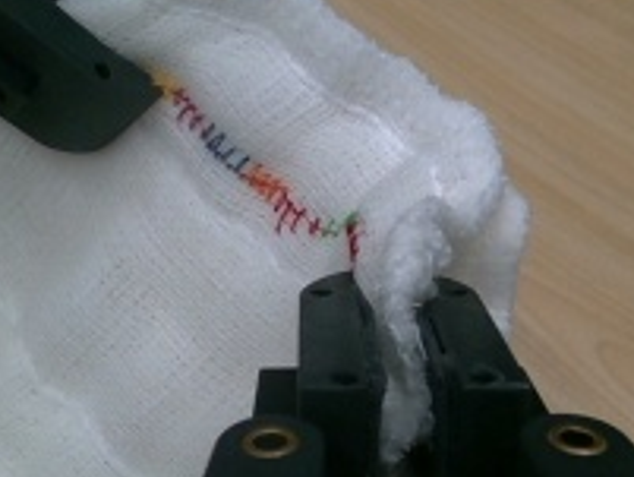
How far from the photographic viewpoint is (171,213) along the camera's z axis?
10.7cm

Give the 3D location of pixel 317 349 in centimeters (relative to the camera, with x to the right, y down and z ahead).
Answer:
(0.0, 1.3, 7.9)

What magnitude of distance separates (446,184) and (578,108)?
0.18 meters

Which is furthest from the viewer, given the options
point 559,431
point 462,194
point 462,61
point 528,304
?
point 462,61

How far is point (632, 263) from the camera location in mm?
210

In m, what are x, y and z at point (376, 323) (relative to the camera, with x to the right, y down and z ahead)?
(0.008, 0.011, 0.090)

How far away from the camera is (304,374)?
74mm

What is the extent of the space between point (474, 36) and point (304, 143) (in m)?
0.19

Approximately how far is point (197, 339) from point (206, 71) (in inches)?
1.62

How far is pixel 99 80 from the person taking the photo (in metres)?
0.10

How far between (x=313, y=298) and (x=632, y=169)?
18.3 centimetres

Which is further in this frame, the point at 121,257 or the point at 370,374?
the point at 121,257

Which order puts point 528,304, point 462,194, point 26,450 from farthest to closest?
point 528,304 → point 26,450 → point 462,194

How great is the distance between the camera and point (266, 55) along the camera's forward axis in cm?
10.6

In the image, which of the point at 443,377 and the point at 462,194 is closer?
the point at 443,377

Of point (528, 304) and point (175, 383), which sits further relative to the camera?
point (528, 304)

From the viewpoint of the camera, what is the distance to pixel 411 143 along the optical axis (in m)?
0.10

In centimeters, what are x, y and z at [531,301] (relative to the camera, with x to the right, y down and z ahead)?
(6.3, 1.9, 19.8)

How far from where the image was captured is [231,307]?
102 mm

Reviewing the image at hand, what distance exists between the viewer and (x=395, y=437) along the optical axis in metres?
0.08

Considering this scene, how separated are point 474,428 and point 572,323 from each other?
0.14 metres

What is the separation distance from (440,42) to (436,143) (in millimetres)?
180

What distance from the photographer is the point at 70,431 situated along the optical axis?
114mm
